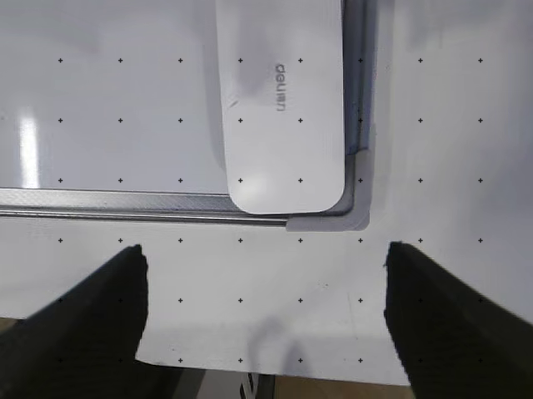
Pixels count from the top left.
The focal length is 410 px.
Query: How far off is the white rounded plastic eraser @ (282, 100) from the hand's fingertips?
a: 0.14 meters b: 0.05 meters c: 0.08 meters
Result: a
